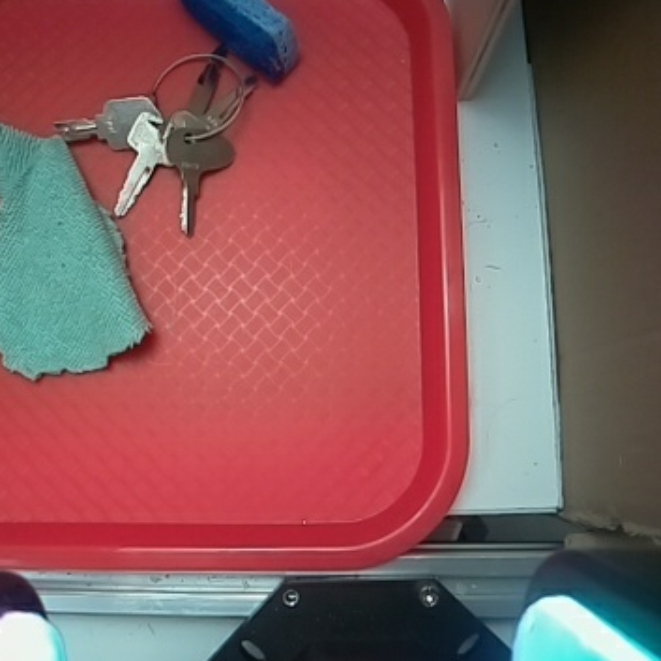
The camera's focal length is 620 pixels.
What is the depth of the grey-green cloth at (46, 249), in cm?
31.3
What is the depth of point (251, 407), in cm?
30.2
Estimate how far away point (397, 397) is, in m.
0.301
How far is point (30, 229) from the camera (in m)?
0.308
